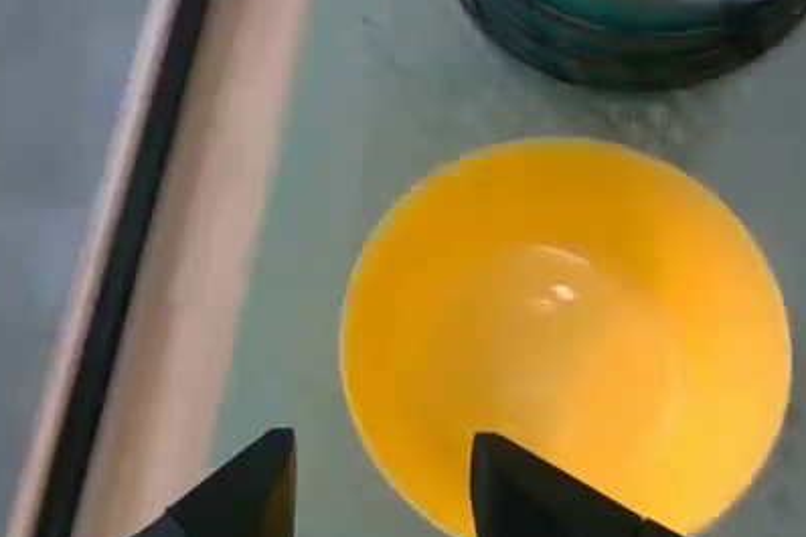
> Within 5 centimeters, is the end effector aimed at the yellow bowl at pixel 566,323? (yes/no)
no
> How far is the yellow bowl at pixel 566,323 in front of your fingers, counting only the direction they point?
about 10.9 centimeters
